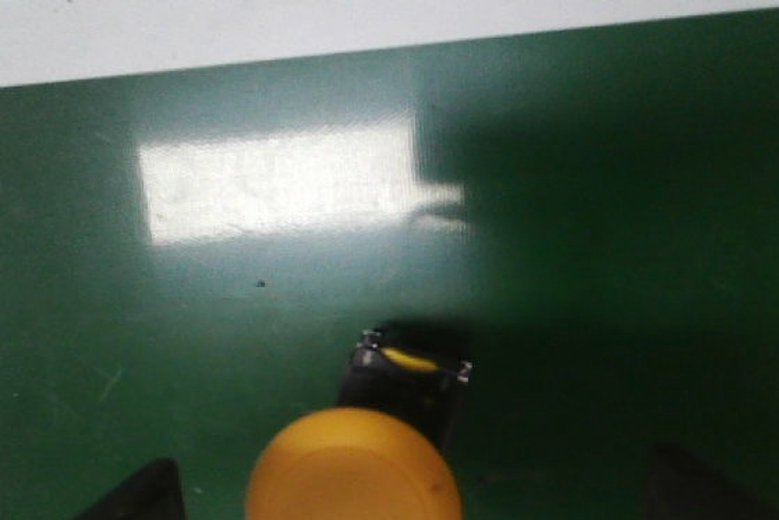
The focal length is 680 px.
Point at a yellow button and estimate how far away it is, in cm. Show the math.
Pixel: (354, 508)
Edge pixels: (247, 513), (460, 513)
Size in pixels = 460 - 247 = 213 px
Actual size ~ 4.1 cm
Distance = focal length * actual size / size in pixels = 680 * 4.1 / 213 = 13.1 cm
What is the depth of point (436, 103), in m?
0.171
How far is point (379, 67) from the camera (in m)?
0.171
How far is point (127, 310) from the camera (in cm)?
19.4
